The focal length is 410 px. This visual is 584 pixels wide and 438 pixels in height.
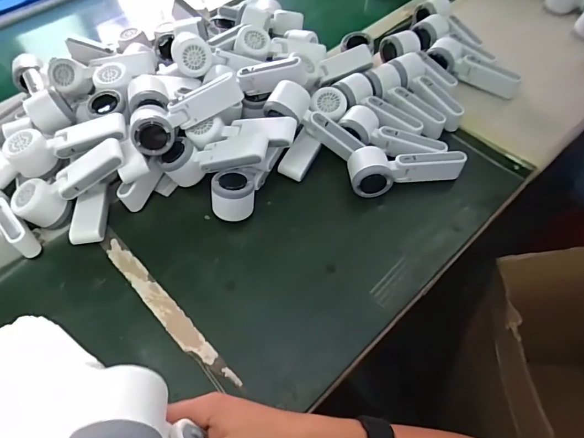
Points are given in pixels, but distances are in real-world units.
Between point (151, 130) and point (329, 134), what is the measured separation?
0.252 meters

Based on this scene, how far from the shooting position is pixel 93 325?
19.76 inches

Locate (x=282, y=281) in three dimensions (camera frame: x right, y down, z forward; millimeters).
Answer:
(-13, 83, 542)

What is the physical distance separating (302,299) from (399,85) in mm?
398

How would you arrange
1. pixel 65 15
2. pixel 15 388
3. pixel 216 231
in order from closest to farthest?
pixel 15 388 → pixel 216 231 → pixel 65 15

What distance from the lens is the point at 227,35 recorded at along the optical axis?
697 millimetres

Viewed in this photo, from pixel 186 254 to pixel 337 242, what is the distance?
201 millimetres

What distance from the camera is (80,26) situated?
1.073 metres

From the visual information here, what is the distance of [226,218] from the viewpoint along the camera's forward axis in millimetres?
572

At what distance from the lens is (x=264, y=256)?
0.561m

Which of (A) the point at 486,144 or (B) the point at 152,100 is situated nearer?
(B) the point at 152,100

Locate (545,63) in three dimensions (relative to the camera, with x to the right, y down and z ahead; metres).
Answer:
(0.475, -0.293, 0.769)

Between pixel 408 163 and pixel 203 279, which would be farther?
pixel 408 163

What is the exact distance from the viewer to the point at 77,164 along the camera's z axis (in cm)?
56.1

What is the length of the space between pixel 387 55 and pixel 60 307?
25.81 inches

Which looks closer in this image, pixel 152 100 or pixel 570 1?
pixel 152 100

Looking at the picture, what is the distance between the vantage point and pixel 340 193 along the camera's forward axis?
60.4 centimetres

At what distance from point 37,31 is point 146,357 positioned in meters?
0.929

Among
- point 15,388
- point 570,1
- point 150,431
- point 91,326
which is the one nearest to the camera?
point 150,431

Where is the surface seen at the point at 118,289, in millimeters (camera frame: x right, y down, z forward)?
(-224, 91, 529)

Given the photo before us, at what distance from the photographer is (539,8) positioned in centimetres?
83.8

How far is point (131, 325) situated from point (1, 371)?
0.436ft

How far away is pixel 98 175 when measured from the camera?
55.5cm
